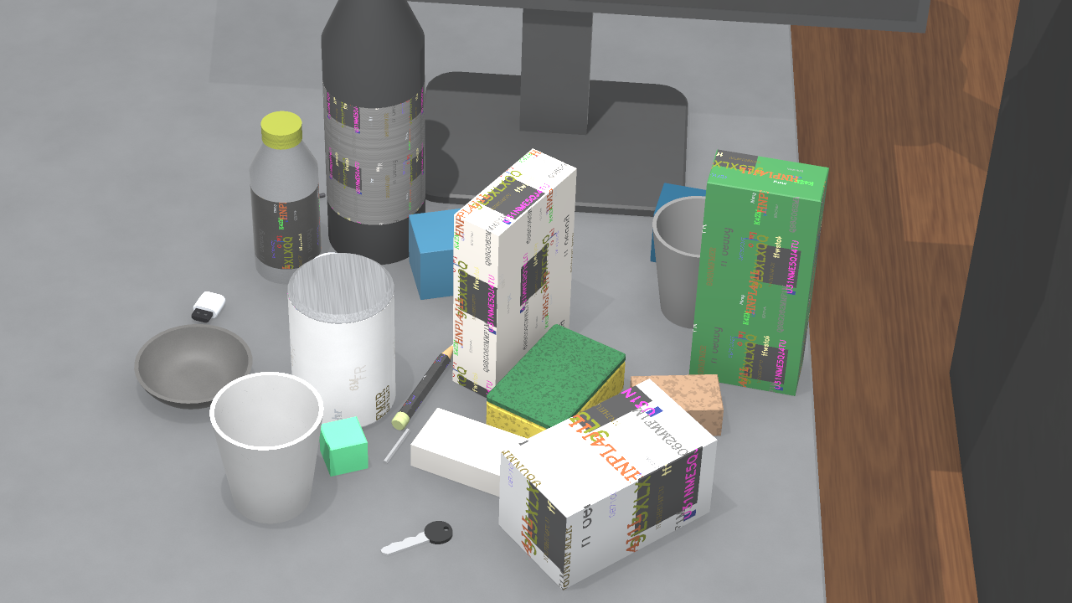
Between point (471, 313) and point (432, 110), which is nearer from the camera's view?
point (471, 313)

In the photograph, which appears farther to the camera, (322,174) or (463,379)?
(322,174)

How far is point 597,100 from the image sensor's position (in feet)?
6.640

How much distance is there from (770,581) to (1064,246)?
2.369 ft

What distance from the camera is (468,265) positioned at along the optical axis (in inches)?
66.60

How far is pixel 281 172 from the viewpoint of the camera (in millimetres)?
1787

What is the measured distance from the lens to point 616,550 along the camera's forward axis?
1.635 m

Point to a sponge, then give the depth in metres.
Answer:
(554, 383), 1.726 metres

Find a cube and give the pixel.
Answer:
[343,446]

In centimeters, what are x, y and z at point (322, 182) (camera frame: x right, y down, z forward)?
(-17.2, -9.5, 194.7)

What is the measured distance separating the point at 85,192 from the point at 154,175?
0.057 m

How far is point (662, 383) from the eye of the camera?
1.739 m

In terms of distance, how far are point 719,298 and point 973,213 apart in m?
1.438

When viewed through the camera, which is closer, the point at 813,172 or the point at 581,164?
the point at 813,172

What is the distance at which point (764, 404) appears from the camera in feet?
5.790

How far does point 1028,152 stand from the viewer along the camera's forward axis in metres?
2.430

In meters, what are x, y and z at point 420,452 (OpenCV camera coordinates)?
(-0.080, 0.106, 1.694)

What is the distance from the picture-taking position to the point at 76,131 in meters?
1.989

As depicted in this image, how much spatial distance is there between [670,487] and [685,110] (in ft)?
1.575
